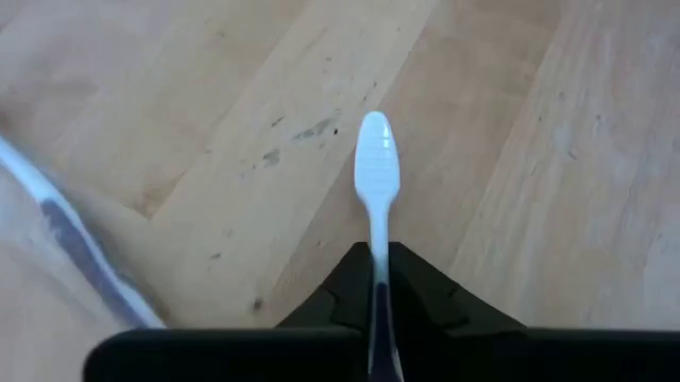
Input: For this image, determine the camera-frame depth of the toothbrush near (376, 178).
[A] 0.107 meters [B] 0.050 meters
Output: A
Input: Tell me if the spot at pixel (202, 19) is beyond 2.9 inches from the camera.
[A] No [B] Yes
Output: B
